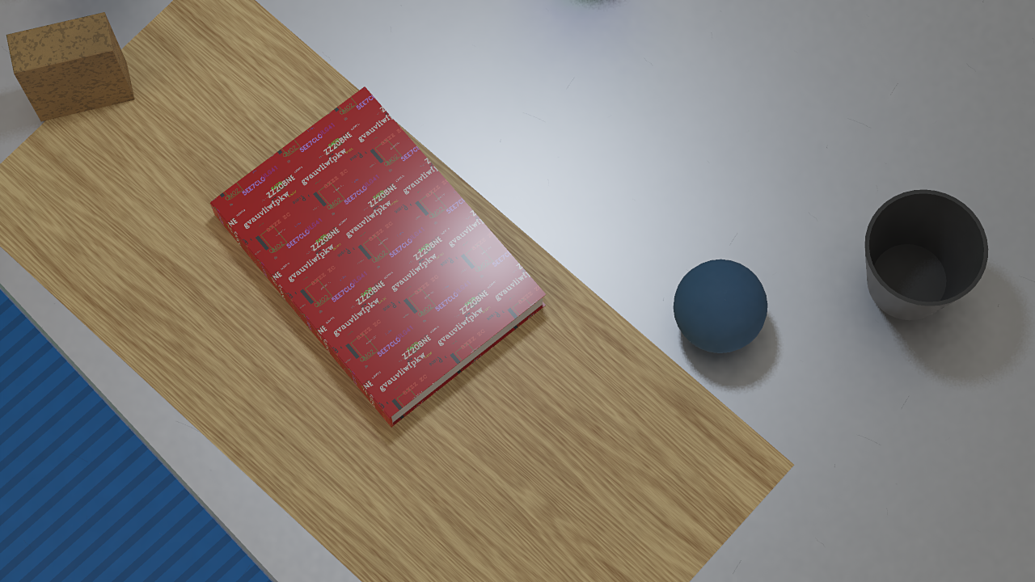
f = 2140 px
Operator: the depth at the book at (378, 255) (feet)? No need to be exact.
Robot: 5 ft
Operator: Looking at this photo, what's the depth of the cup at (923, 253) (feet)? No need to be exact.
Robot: 5 ft
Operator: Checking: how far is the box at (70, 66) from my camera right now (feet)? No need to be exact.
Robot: 5 ft
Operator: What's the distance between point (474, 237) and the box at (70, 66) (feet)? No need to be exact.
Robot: 1 ft
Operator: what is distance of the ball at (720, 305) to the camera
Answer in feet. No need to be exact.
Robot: 5 ft
